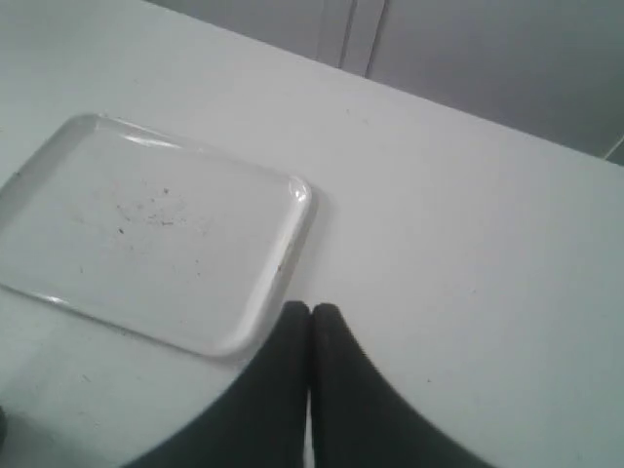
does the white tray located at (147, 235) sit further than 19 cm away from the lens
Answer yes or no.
yes

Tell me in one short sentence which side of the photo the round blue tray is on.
The tray is on the left side, but it is white and rectangular, not round and blue.

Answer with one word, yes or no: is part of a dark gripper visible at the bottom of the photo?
Yes

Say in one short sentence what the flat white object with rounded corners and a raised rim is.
It is a tray.

